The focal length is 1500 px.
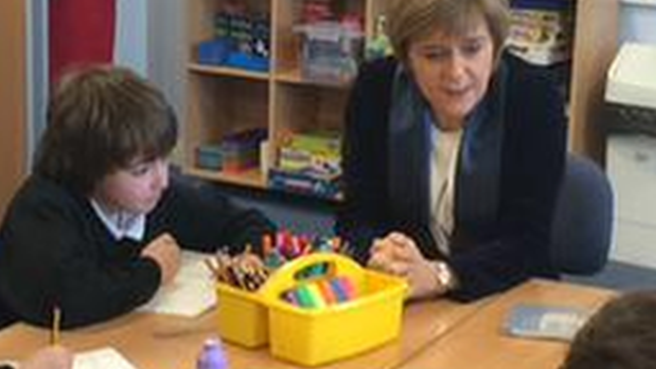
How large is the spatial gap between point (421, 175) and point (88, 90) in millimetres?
668

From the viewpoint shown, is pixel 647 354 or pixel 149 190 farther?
pixel 149 190

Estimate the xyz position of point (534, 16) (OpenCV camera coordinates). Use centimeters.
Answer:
(69, -56, 510)

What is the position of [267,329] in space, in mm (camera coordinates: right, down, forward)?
(-92, 222, 2295)

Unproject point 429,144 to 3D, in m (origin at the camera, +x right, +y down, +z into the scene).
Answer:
(0.19, -0.07, 2.80)

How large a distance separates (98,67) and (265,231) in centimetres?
47

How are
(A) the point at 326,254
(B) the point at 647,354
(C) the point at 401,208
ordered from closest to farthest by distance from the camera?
(B) the point at 647,354, (A) the point at 326,254, (C) the point at 401,208

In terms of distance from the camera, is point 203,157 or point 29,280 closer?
point 29,280

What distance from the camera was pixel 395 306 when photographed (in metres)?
2.34

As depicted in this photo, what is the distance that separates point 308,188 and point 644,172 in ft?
4.23

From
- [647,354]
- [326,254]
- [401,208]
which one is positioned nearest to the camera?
[647,354]

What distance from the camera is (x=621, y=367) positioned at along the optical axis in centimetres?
152

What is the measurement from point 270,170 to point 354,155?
2.84m

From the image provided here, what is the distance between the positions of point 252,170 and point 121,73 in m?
3.31

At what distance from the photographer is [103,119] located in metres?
2.45

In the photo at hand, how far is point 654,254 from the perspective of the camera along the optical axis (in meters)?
4.94

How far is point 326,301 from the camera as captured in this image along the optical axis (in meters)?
2.27

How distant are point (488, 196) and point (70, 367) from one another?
98 centimetres

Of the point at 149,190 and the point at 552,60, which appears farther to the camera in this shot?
the point at 552,60

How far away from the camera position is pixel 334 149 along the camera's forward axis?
5.57 m

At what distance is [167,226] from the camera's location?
9.28 ft

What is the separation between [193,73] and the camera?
5.86 metres

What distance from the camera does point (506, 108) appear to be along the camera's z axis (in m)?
2.76
